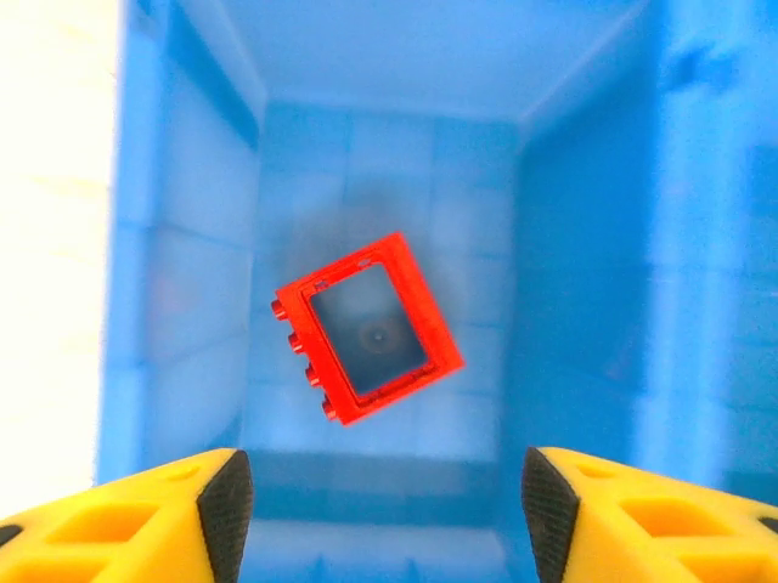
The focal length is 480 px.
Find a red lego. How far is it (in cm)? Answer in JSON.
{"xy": [366, 318], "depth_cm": 22.9}
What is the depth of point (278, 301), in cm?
20.3
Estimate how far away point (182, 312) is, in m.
0.148
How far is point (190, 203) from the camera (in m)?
0.145
